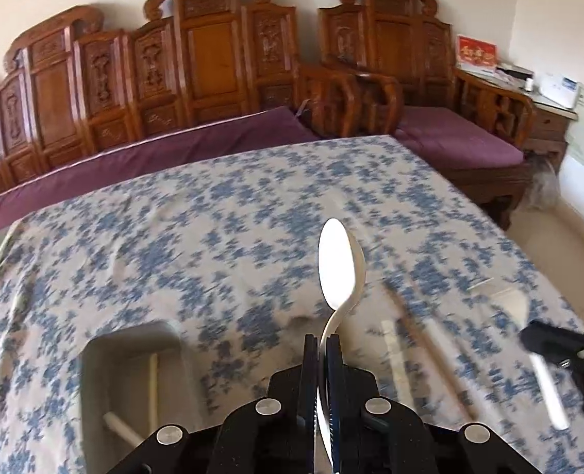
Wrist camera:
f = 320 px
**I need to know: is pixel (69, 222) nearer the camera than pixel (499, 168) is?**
Yes

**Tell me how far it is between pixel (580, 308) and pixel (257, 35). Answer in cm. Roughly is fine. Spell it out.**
One hundred seventy-eight centimetres

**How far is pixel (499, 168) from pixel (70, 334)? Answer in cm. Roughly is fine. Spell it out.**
One hundred twenty-nine centimetres

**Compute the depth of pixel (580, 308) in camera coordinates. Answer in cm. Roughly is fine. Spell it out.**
Ninety centimetres

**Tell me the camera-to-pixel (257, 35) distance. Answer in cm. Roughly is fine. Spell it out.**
One hundred eleven centimetres

